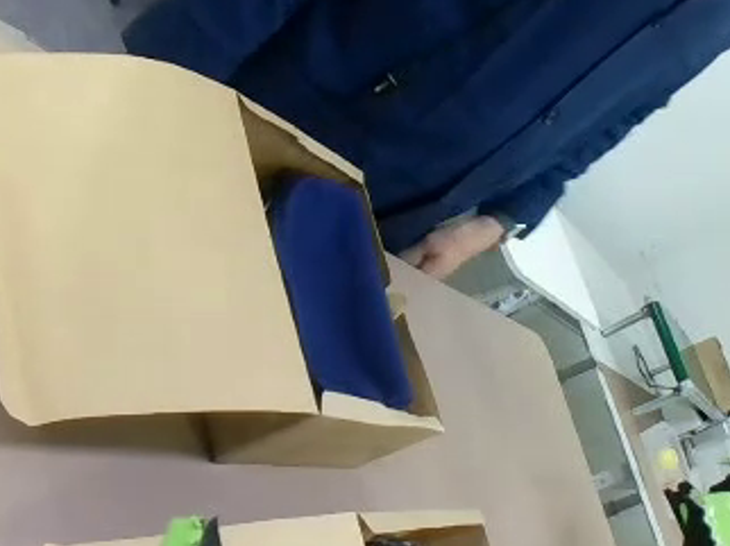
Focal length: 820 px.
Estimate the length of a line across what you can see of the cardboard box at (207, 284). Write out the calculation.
Actual span ≈ 23.7 cm
Endpoints: (207, 80), (207, 438)
Span in the image = 438 - 80 = 358 px
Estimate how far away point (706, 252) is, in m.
3.701
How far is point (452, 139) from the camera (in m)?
0.835
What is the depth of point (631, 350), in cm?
235.5
